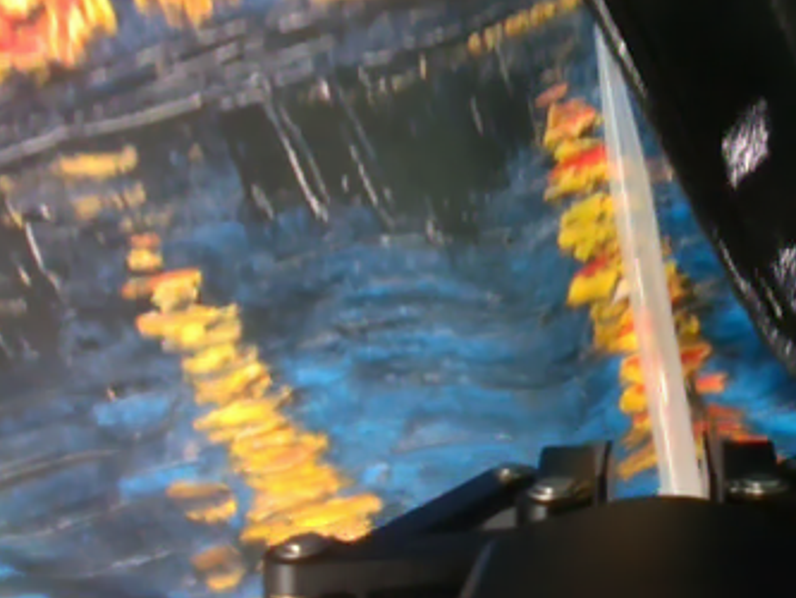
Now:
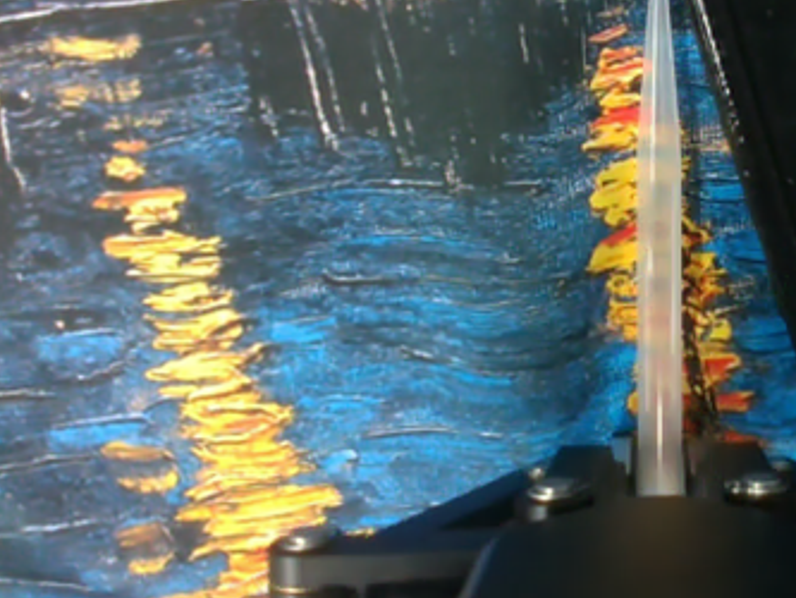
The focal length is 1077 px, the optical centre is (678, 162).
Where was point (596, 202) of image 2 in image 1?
[564, 240]
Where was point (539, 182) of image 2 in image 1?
[509, 231]
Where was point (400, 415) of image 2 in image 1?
[421, 431]
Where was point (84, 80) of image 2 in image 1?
[94, 191]
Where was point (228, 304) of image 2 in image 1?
[254, 360]
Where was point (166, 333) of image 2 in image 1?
[205, 390]
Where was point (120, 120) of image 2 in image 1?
[132, 220]
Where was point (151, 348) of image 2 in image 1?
[194, 403]
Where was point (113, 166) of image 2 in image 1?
[133, 258]
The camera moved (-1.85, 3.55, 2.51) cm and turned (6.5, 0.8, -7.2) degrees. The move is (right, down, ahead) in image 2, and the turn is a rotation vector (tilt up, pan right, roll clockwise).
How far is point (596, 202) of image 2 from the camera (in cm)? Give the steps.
Match in image 1: (564, 240)
Lens distortion: small
Corrected for the turn = (564, 240) rotated by (-6.5, -0.8, 7.2) degrees = (530, 348)
Shift in y = 348 − 202 = 146 px
Pixels from centre = 348 − 162 = 186 px
Depth = (focal length × move down − pixels from centre × move ahead) / shift = (1077 × 3.55 − 186 × 2.51) / 146 = (3823.35 − 466.86) / 146 = 3356.49 / 146 = 23.0 cm
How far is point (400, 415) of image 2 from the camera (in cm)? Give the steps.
Match in image 1: (421, 431)
Lens distortion: small
Corrected for the turn = (421, 431) rotated by (-6.5, -0.8, 7.2) degrees = (355, 529)
Shift in y = 529 − 415 = 114 px
Pixels from centre = 529 − 162 = 367 px
Depth = (focal length × move down − pixels from centre × move ahead) / shift = (1077 × 3.55 − 367 × 2.51) / 114 = (3823.35 − 921.17) / 114 = 2902.18 / 114 = 25.5 cm
